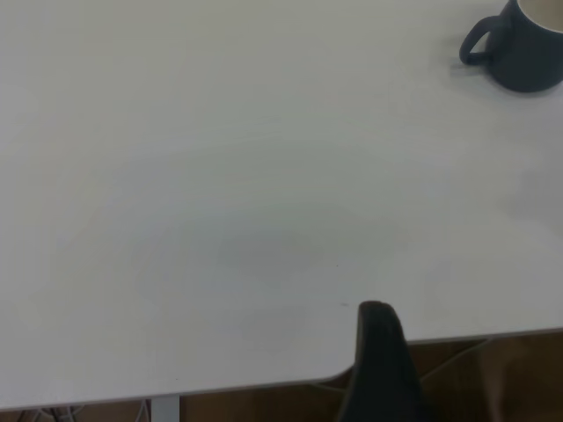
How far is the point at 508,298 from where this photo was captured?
19.00 inches

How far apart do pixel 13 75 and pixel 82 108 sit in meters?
0.090

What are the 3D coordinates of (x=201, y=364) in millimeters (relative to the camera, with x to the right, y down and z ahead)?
(-73, 124, 454)

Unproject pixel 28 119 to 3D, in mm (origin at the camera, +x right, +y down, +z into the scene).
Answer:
(-265, -101, 557)

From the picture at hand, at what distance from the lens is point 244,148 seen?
546 mm

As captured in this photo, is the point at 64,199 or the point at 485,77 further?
the point at 485,77

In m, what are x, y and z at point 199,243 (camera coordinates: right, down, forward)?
(-0.082, 0.025, 0.501)

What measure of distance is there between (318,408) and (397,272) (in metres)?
0.921

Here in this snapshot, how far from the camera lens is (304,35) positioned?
611 mm

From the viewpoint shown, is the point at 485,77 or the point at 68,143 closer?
the point at 68,143

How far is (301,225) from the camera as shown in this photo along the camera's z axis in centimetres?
51.1

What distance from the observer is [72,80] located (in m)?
0.579

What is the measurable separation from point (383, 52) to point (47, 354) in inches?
17.84

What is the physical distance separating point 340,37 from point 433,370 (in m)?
1.028

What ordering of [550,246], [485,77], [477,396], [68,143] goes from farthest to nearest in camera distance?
[477,396]
[485,77]
[68,143]
[550,246]

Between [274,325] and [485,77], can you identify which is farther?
[485,77]

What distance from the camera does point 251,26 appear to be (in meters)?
0.615

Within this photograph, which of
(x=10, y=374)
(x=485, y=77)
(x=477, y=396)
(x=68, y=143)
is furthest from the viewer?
(x=477, y=396)

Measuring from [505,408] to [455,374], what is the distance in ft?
0.458

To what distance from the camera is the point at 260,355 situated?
0.458 metres

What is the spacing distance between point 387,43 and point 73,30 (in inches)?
13.84

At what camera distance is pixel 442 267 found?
494mm

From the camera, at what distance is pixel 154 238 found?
0.503 meters
